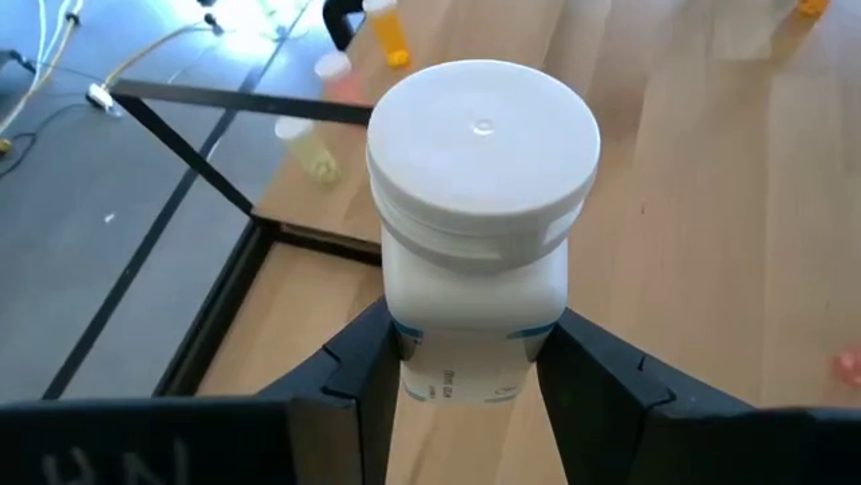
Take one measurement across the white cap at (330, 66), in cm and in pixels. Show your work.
Physical size ≈ 2.8 cm
Opposite edges: (316, 74), (349, 57)
Size in pixels = √((349 - 316)² + (74 - 57)²) = 37 px
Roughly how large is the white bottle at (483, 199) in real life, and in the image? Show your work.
Physical size ≈ 7.8 cm
Opposite edges: (483, 61), (483, 402)
Size in pixels = 402 - 61 = 341 px
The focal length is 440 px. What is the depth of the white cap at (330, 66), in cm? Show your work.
Distance from the camera = focal length · physical size / size in pixels = 440 · 2.8 / 37 = 33.3 cm
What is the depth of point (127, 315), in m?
1.402
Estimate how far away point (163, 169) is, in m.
1.742
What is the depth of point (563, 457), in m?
0.087
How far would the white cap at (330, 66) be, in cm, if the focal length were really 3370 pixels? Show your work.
Distance from the camera = focal length · physical size / size in pixels = 3370 · 2.8 / 37 = 255.0 cm
